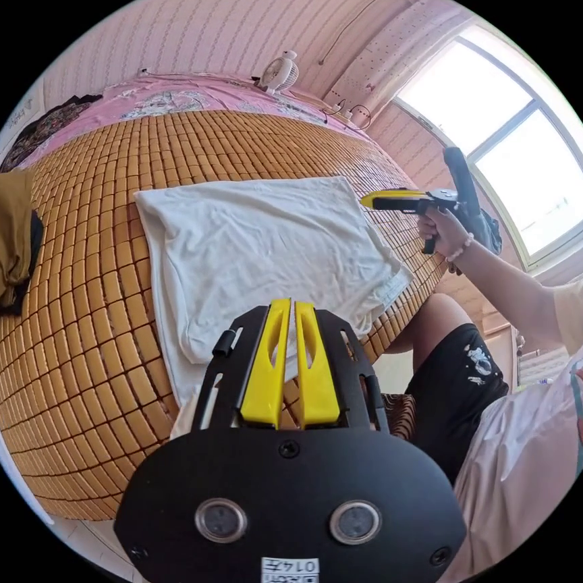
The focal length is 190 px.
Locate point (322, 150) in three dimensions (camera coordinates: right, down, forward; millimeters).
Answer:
(100, -467, 526)

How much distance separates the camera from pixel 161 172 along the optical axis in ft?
0.835

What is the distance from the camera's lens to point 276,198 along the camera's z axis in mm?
327

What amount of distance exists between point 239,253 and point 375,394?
0.228 m

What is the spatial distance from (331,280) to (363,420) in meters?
0.252

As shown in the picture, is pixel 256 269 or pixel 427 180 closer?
pixel 256 269

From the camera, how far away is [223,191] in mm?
284

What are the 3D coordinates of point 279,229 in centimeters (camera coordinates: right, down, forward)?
(-2.0, -10.0, 29.7)

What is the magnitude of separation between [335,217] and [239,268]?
238 mm

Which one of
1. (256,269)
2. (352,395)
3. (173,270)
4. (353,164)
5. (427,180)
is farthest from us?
(427,180)

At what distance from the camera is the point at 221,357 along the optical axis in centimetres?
7.8

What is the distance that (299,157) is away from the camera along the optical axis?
439 millimetres

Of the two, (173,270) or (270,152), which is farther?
(270,152)

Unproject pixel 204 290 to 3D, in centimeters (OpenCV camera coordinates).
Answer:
(-10.0, -0.2, 20.5)

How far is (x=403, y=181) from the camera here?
2.599ft

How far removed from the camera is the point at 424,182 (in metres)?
1.165

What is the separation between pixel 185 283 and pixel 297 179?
0.319 metres

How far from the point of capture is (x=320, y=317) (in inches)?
4.10

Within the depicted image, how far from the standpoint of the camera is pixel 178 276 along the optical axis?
7.76 inches

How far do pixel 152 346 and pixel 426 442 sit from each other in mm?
444

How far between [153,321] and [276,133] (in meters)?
0.591

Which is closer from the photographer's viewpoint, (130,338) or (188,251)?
(130,338)

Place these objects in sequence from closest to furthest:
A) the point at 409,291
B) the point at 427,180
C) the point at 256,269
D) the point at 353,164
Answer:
the point at 256,269 → the point at 409,291 → the point at 353,164 → the point at 427,180
